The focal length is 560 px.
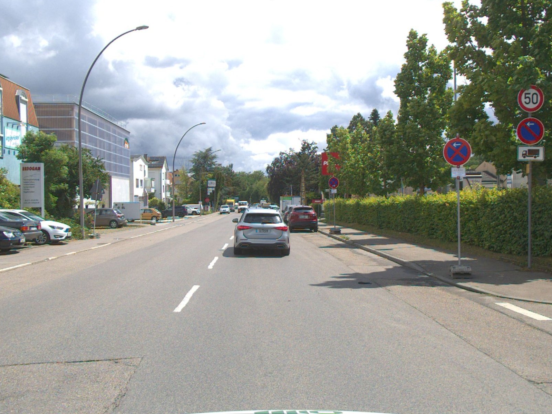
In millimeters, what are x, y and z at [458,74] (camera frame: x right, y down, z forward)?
(4839, -3333, 14775)

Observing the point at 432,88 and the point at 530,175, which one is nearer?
the point at 530,175

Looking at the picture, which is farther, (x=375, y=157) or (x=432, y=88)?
(x=375, y=157)

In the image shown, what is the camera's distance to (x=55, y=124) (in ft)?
210

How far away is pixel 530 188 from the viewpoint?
576 inches

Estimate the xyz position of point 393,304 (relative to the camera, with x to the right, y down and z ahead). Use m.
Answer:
(1.88, 1.49, 8.98)

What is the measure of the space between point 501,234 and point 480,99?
4001 mm

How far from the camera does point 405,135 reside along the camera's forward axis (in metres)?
23.3

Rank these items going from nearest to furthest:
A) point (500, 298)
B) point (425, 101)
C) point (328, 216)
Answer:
point (500, 298), point (425, 101), point (328, 216)

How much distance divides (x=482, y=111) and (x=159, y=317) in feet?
36.0

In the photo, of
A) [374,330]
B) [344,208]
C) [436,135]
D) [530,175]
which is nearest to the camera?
[374,330]

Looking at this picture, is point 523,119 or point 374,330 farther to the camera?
point 523,119

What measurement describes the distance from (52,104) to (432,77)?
45.3 metres

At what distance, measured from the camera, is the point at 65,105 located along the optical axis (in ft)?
189

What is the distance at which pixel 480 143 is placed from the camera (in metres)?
14.4

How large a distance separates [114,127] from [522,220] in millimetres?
67259

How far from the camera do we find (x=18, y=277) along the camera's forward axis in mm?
13491

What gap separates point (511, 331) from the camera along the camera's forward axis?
7122mm

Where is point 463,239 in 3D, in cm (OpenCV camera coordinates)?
(627, 104, 1876)

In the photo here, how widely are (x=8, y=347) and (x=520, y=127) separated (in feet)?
37.1

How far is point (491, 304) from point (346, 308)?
2.54 m

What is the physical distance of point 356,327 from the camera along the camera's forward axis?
7.31 meters

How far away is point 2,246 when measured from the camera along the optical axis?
1852 cm
